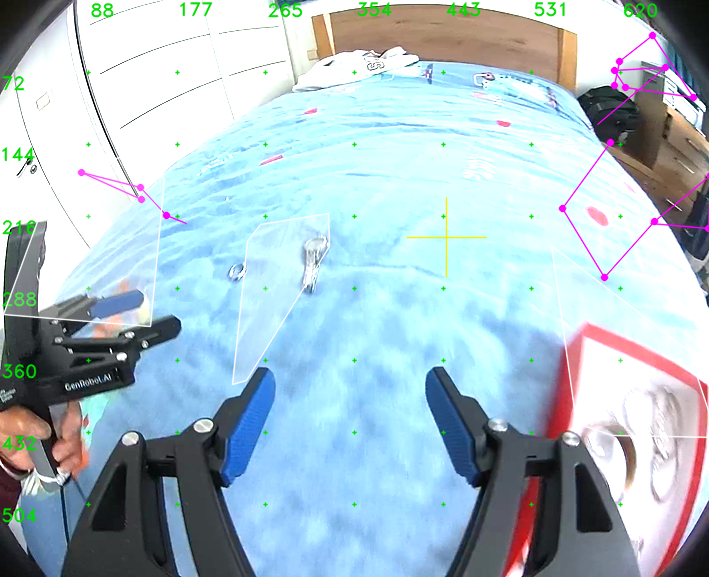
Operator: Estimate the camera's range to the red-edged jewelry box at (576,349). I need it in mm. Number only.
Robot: 143
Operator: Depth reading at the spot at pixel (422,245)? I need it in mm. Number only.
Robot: 247
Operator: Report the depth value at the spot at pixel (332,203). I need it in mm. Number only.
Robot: 309
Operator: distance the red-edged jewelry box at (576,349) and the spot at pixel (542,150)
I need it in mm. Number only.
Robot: 478
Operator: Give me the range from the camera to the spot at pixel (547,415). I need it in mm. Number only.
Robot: 139
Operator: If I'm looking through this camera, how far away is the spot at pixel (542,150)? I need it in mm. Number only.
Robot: 390
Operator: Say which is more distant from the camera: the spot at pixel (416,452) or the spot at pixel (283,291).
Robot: spot at pixel (283,291)
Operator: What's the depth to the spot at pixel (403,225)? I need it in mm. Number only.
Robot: 269
